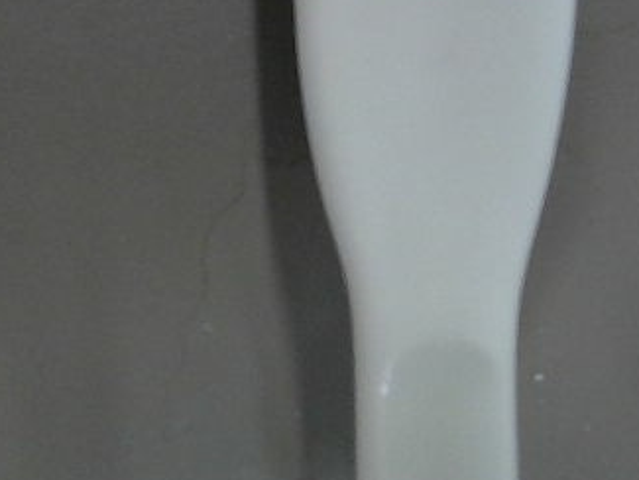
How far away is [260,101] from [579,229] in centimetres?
7.1

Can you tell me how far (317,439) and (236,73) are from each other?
0.263 ft

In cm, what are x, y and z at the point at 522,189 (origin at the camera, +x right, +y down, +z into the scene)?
(3.1, -0.8, 13.9)

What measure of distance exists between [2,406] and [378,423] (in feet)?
0.291

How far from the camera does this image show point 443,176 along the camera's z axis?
13.6cm

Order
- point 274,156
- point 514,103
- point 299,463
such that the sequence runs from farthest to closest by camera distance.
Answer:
1. point 299,463
2. point 274,156
3. point 514,103

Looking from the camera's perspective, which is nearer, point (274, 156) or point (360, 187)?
point (360, 187)

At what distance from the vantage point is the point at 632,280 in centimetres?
19.2

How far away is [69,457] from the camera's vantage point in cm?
19.4

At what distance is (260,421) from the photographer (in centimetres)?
19.6

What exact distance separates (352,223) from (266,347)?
60 millimetres

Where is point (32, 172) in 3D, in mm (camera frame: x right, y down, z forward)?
(-55, -13, 176)

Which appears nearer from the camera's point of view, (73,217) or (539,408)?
(73,217)

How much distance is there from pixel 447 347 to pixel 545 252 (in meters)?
0.059

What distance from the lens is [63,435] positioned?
0.632 ft

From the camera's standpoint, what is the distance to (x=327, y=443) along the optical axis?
0.651 feet

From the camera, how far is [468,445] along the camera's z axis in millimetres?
140

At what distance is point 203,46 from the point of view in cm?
17.1

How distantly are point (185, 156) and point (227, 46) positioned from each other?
0.023 metres

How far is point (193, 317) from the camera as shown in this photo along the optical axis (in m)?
0.187

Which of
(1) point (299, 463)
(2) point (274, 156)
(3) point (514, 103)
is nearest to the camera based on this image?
(3) point (514, 103)

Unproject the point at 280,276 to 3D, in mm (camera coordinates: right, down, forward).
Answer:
(-8, 7, 186)

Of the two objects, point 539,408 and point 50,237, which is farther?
point 539,408
